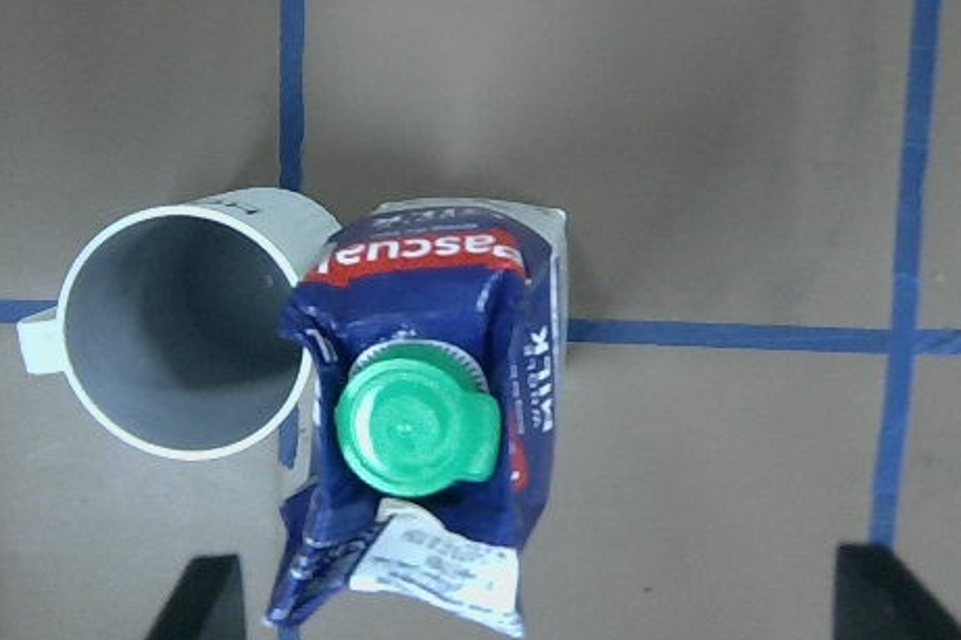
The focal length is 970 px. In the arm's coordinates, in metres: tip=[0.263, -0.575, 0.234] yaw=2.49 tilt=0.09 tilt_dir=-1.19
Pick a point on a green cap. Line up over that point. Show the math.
Green cap: pixel (417, 409)
Where the gripper would land: (536, 486)
Gap right in the picture ≈ -0.023 m
Gap up in the picture ≈ 0.019 m
Picture right, in the arm's axes = (cos(yaw), sin(yaw)) = (cos(2.49), sin(2.49)) = (-0.795, 0.606)
Picture up, in the arm's axes = (-sin(yaw), cos(yaw)) = (-0.606, -0.795)
Move = gap right · picture right + gap up · picture up = -0.023 · (-0.795, 0.606) + 0.019 · (-0.606, -0.795) = (0.007, -0.029) m
Goal = tip + move = (0.263, -0.575) + (0.007, -0.029) = (0.270, -0.604) m
Distance to move = √(0.007² + (-0.029)²) = 0.030 m
Lined up before moving (within 0.02 m)? 0.030 ≥ 0.02, so no
